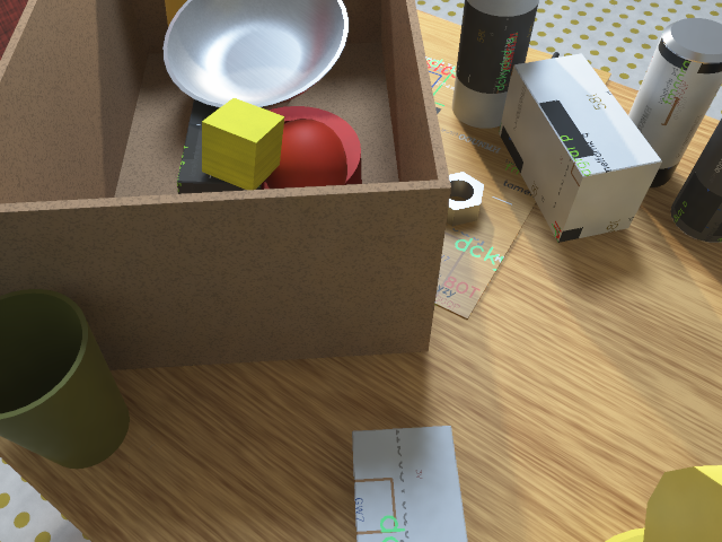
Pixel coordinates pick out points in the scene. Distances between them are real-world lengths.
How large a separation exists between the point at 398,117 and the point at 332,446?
0.267m

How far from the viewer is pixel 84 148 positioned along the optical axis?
483 mm

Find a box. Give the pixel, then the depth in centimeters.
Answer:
(575,147), 46.1 centimeters

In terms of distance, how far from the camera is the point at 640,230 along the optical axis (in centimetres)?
51.4

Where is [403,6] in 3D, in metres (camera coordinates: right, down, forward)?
(0.029, -0.183, 0.431)

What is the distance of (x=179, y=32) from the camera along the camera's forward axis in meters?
0.463

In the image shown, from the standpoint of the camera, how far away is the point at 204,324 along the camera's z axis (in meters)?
0.403

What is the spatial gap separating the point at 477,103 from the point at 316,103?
6.16 inches

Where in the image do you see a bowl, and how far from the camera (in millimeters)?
[253,49], 474 millimeters

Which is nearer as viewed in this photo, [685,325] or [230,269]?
[230,269]

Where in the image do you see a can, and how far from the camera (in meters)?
(678,89), 0.457 meters

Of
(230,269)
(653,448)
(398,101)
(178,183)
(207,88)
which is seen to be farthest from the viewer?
(398,101)

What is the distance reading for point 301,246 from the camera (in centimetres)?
34.3

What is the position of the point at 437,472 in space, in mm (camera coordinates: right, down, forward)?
(45, 120, 371)

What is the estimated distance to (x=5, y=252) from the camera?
13.10 inches

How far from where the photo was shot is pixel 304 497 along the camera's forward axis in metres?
0.393

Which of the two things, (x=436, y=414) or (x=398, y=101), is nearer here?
(x=436, y=414)

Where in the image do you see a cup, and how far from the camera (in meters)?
[38, 364], 0.397 meters

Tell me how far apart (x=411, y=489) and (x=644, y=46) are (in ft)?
6.367

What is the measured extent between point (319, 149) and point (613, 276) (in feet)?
0.825

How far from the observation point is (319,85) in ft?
2.053
